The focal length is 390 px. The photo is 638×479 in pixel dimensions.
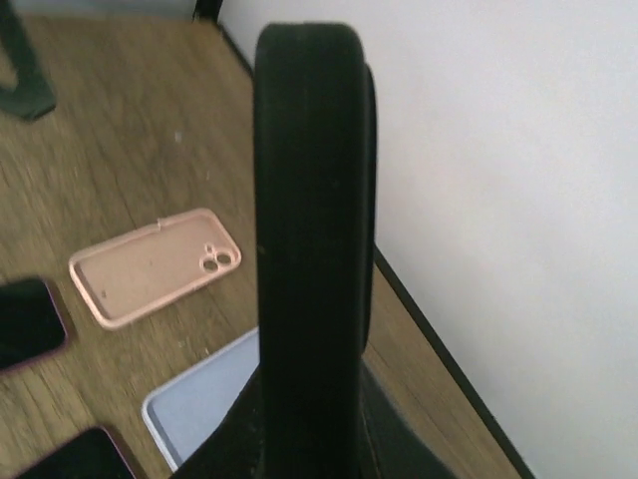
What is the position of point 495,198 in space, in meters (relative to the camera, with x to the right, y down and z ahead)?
(0.200, -0.046, 0.433)

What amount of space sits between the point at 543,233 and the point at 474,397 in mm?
251

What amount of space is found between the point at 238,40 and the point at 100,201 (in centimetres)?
40.9

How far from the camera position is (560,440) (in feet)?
1.54

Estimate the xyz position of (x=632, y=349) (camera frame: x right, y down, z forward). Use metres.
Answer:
(0.314, 0.110, 0.384)

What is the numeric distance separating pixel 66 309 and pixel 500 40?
474 millimetres

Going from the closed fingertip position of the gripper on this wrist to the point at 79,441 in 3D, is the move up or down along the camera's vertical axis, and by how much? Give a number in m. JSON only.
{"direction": "down", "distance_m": 0.115}

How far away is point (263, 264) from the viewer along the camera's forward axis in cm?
5.0

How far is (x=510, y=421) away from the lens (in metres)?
0.51

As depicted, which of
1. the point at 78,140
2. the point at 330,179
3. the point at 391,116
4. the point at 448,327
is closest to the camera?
the point at 330,179

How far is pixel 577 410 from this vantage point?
17.41 inches

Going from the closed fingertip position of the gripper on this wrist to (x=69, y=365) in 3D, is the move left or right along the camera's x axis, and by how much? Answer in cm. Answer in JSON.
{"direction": "left", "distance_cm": 20.1}

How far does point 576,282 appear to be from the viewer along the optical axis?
15.77 inches

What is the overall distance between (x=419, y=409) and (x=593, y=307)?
0.22 meters

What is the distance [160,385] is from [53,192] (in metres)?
0.21

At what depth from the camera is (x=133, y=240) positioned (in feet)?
1.26

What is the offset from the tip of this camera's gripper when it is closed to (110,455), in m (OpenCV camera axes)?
(-0.156, 0.127, 0.192)

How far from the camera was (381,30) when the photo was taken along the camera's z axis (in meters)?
0.47

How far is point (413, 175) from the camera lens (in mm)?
498

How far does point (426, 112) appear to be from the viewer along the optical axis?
45.9cm

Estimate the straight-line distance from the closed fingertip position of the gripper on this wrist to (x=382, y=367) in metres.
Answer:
0.39

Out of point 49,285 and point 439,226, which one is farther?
point 439,226

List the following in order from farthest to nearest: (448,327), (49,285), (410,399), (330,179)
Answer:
(448,327) > (410,399) > (49,285) > (330,179)

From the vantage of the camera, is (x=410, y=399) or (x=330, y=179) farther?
(x=410, y=399)

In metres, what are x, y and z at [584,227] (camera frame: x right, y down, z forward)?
(0.264, -0.012, 0.380)

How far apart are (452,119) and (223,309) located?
32.7cm

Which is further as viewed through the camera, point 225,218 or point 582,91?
point 225,218
